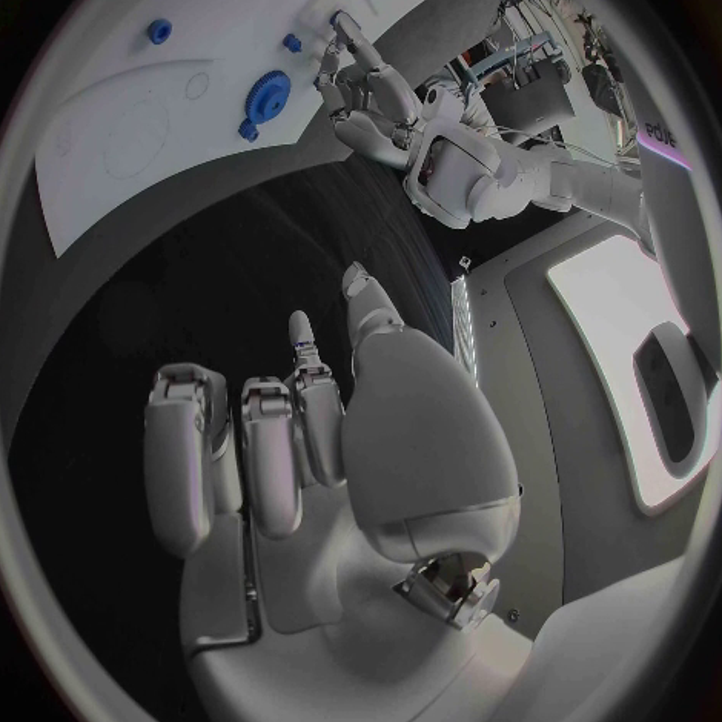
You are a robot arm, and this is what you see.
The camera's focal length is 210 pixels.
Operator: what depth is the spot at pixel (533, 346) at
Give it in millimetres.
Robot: Roughly 1422 millimetres
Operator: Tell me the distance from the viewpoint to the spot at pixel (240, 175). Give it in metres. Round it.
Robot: Roughly 0.26 metres
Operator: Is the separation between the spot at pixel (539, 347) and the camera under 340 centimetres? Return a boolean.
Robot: True
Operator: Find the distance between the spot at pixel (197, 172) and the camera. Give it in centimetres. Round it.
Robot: Roughly 17 centimetres
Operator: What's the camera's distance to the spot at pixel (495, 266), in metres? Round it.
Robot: Roughly 2.25 metres
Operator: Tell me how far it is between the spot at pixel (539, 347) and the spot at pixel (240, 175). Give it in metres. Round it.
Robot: Roughly 2.05 metres
